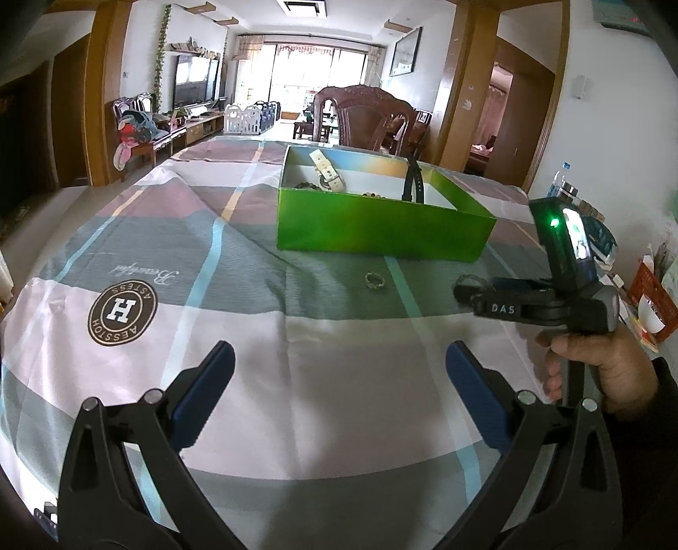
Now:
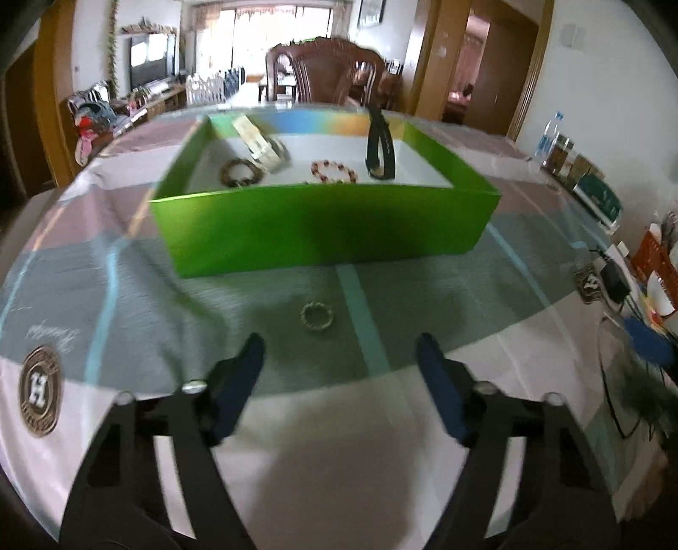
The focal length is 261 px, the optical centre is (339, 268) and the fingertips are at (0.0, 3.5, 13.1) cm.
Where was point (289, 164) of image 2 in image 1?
[345, 192]
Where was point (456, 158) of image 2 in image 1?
[471, 200]
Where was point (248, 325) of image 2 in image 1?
[331, 280]
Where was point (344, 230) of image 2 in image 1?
[390, 232]
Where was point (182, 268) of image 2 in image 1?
[280, 243]
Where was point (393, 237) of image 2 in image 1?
[422, 241]
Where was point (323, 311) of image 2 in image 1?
[378, 278]
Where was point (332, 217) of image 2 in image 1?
[388, 221]
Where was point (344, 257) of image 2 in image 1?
[389, 251]
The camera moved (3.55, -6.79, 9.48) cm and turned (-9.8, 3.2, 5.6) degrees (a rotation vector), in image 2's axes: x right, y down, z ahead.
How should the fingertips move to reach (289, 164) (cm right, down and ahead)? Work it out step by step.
Match in image 1: (345, 192)
Lens distortion: too large to triangulate
Estimated depth ≈ 31.6 cm
Right of the camera ≈ -6.6 cm
Down from the camera ≈ -13.5 cm
Offset = (right, down, depth) - fingertips = (-6.6, -13.5, 31.6) - (0.0, 3.5, 13.1) = (-6.6, -17.0, 18.5) cm
Between the fingers? no
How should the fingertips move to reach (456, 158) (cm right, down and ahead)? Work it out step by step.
Match in image 1: (471, 200)
Lens distortion: too large to triangulate
Estimated depth ≈ 24.5 cm
Right of the camera ≈ 12.7 cm
Down from the camera ≈ -12.0 cm
Offset = (right, down, depth) - fingertips = (12.7, -12.0, 24.5) - (0.0, 3.5, 13.1) = (12.7, -15.5, 11.4) cm
Between the fingers? no
